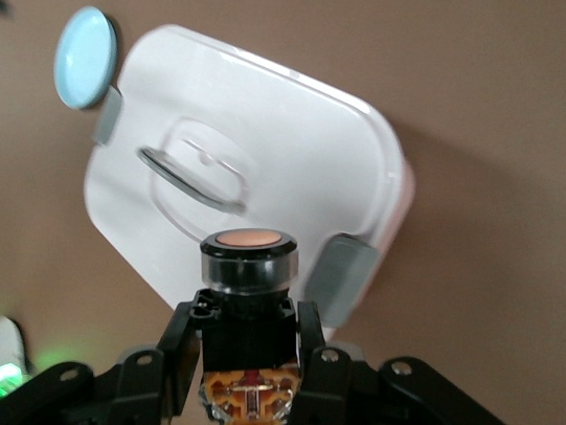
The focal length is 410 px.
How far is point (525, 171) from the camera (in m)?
0.355
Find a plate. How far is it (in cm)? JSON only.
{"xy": [86, 58], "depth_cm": 76.1}
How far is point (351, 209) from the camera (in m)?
0.279
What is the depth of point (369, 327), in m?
0.422
